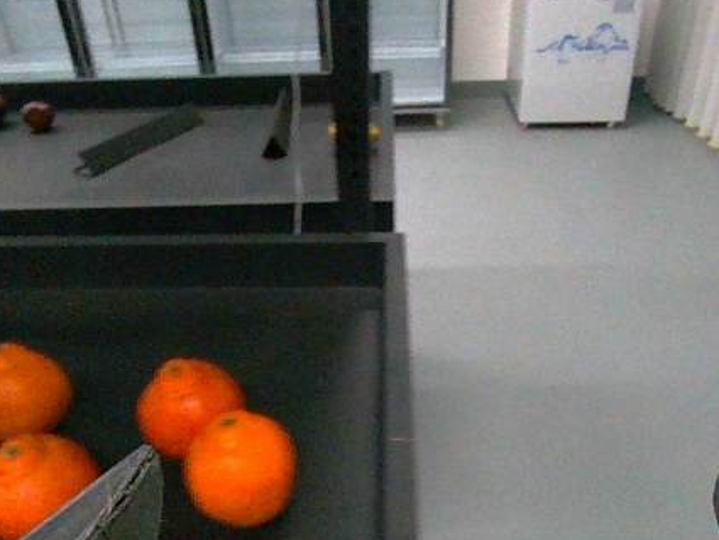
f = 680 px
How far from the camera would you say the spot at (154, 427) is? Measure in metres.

0.577 metres

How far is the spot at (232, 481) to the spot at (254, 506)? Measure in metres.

0.027 metres

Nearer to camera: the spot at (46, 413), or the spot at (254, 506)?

The spot at (254, 506)

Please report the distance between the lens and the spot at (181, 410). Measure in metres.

0.569 metres

